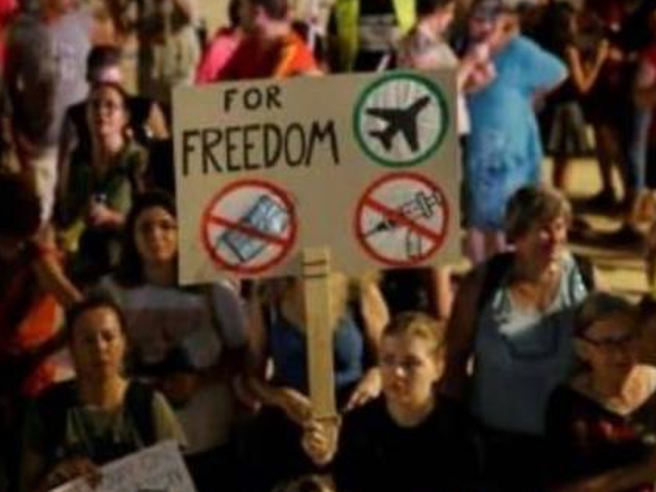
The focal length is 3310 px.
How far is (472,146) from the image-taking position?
13.6 meters

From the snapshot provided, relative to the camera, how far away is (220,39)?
14114 mm

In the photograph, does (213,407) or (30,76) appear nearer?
(213,407)

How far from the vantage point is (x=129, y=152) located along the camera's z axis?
39.1ft

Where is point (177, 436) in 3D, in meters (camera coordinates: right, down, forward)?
(-0.41, 0.53, 9.14)

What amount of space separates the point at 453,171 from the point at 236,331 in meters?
1.14

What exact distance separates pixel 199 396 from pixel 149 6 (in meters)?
5.68

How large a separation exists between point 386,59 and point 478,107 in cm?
134

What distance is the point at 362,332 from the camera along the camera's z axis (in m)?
9.95

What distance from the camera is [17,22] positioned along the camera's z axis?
1469cm

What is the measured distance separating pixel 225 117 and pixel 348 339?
3.84ft

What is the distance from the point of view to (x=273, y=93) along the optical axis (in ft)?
29.2

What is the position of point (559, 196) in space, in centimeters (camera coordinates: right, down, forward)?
(68, -15, 973)

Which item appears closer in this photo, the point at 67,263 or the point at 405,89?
the point at 405,89

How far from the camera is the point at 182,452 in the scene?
9407 mm

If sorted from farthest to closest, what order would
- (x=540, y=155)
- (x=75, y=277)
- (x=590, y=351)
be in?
(x=540, y=155) → (x=75, y=277) → (x=590, y=351)

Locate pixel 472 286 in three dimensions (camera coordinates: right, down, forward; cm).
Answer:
(42, 12, 971)

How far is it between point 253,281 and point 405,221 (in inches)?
48.3

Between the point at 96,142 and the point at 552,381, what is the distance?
9.81 feet

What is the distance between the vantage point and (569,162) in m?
17.1

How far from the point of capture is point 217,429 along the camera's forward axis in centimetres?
984

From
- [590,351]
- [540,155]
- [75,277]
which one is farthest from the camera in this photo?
[540,155]
